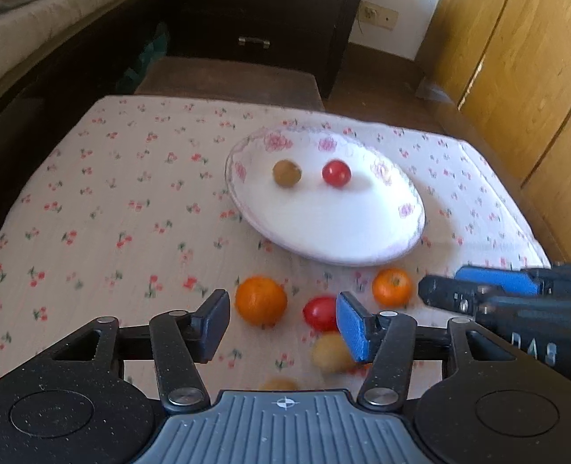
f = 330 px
**Question:** What's the distance from my viewpoint to the brown fruit at (286, 172)? Report lengths in cm.
**Answer:** 31.0 centimeters

**Question:** Pick the nearer of the point at (413, 77) and the yellowish fruit at (331, 352).
**Answer:** The yellowish fruit at (331, 352)

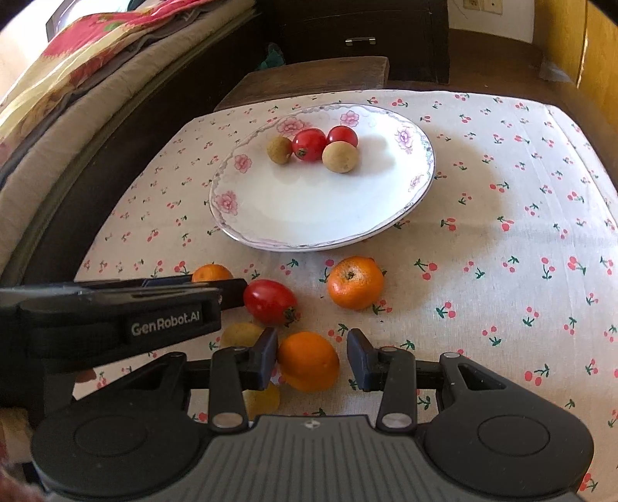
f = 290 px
**Question:** What's the distance from my viewpoint to the tablecloth at (502, 216)? Report lengths in cm.
**Answer:** 18.6 centimeters

**Question:** Pick the nearer of the point at (119, 276) and the point at (437, 60).
**Answer:** The point at (119, 276)

